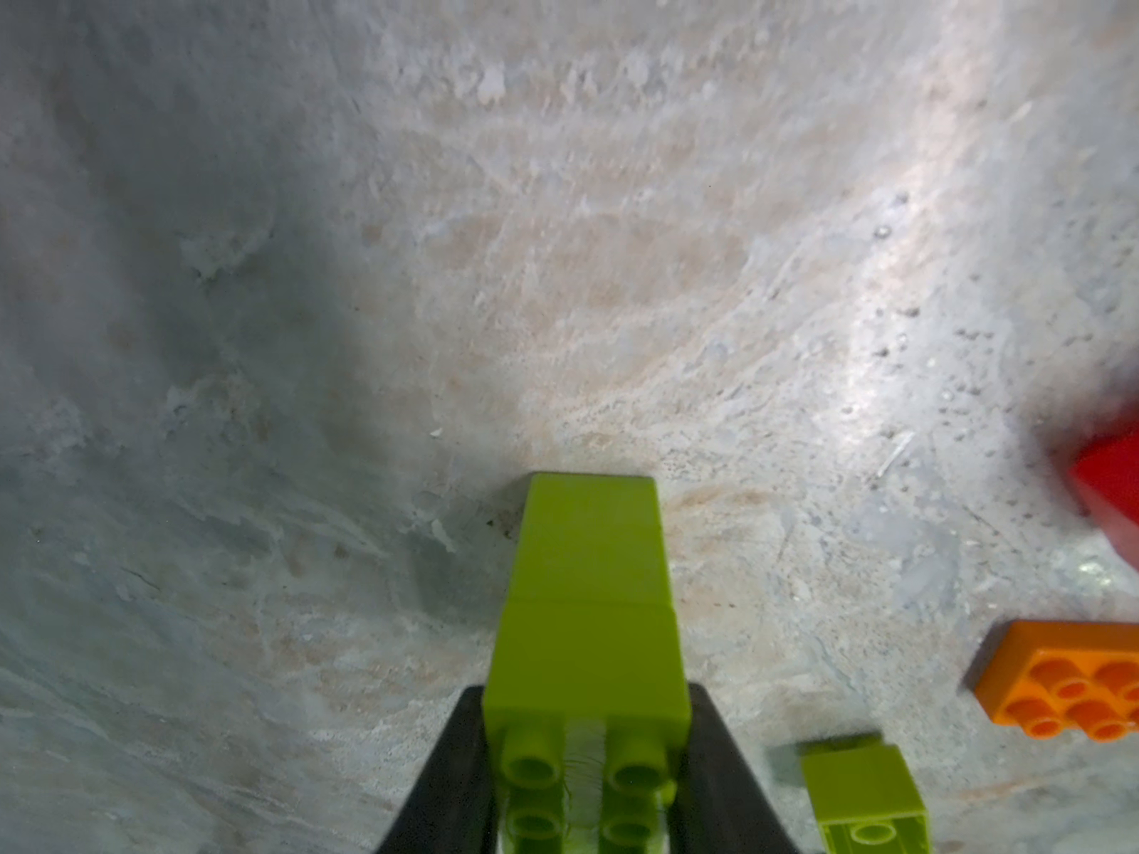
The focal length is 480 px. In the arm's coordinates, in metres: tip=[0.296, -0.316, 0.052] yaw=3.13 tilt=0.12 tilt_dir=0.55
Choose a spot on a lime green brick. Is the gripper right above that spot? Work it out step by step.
Lime green brick: pixel (589, 657)
Where the gripper would land: (579, 705)
Error right in the image ≈ 0.003 m
Error up in the image ≈ 0.024 m
Image right, in the arm's axes = (cos(yaw), sin(yaw)) = (cos(3.13), sin(3.13)) = (-1.000, 0.012)
Image up, in the arm's axes = (-sin(yaw), cos(yaw)) = (-0.012, -1.000)
Move = error right × image right + error up × image up = 0.003 × (-1.000, 0.012) + 0.024 × (-0.012, -1.000) = (-0.003, -0.024) m
Target = tip + move = (0.296, -0.316) + (-0.003, -0.024) = (0.293, -0.340) m
Length of the move = √((-0.003)² + (-0.024)²) = 0.024 m
Lined up (within 0.02 m)? 0.024 ≥ 0.02, so no
